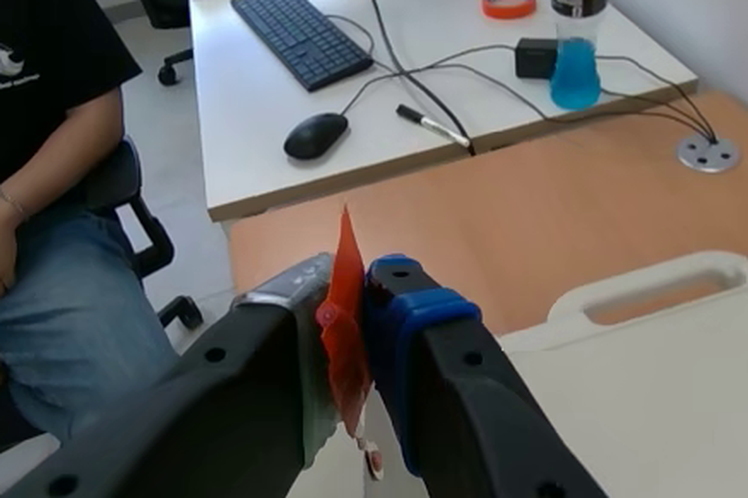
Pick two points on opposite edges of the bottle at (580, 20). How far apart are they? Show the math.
Actual size ≈ 5.3 cm
Edge pixels: (556, 20), (599, 20)
Size in pixels = 599 − 556 = 43 px
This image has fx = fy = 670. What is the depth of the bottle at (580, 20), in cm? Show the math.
Depth = focal length × actual size / size in pixels = 670 × 5.3 / 43 = 82.6 cm
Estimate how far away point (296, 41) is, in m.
1.110
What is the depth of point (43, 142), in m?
1.022
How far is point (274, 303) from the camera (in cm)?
10.5
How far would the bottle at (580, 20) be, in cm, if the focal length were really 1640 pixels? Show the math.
Depth = focal length × actual size / size in pixels = 1640 × 5.3 / 43 = 202.1 cm
